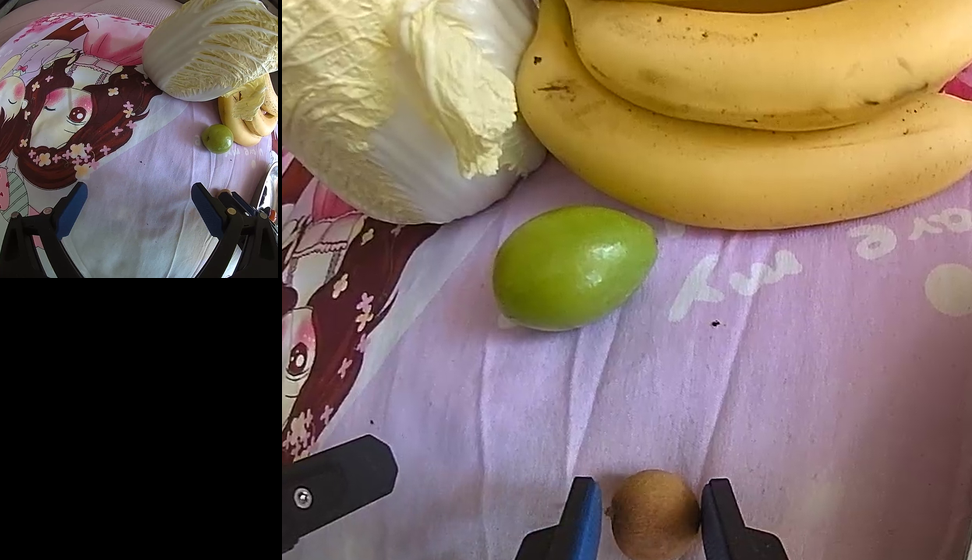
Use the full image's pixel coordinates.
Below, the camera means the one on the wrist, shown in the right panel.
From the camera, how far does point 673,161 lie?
0.149m

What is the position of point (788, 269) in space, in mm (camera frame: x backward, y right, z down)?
(-148, 52, -4)

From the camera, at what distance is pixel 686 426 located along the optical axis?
0.440ft

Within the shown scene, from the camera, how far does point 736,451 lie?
125mm

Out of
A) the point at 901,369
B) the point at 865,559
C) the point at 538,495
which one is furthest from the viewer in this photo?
the point at 538,495

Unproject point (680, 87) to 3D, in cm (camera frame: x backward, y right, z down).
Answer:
(-12.7, 1.4, -5.5)

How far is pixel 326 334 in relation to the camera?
0.716ft

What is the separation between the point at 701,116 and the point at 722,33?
0.026m

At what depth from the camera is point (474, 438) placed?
0.511 ft

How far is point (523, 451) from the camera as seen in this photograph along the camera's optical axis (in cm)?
14.7

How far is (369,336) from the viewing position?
202 millimetres

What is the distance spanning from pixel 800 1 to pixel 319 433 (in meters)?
0.264

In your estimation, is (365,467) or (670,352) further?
(670,352)

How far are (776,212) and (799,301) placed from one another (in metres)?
0.030

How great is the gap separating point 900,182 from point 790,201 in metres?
0.039

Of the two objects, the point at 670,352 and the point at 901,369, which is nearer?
the point at 901,369

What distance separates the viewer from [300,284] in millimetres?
248
